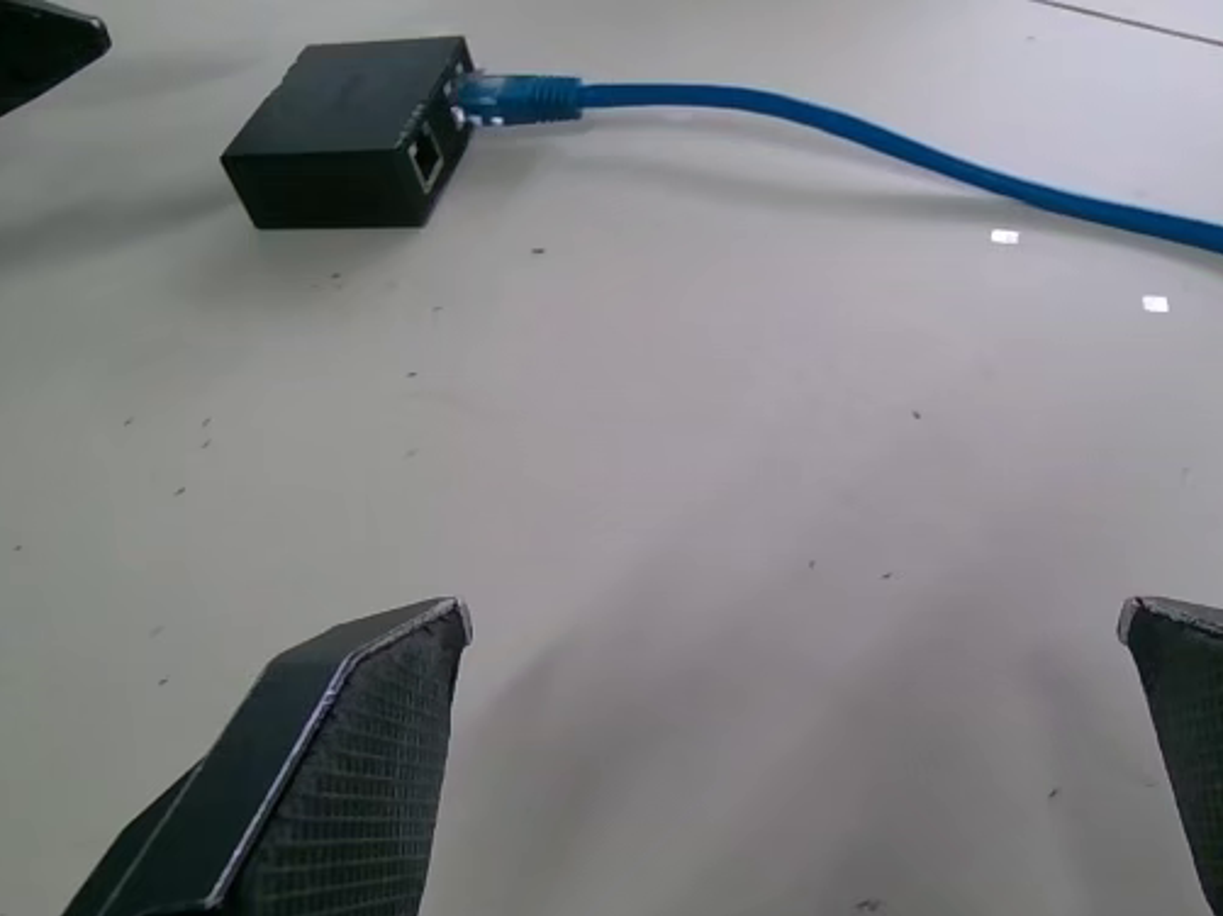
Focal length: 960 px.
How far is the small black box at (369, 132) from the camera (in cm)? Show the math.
Actual span ≈ 5.2 cm
Edges: (236, 137), (468, 130)
Span in pixels = √((468 − 236)² + (137 − 130)²) = 232 px
Depth = focal length × actual span / span in pixels = 960 × 5.2 / 232 = 21.5 cm
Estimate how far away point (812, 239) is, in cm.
19.9
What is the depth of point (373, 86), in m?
0.224
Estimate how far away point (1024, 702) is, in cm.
12.6
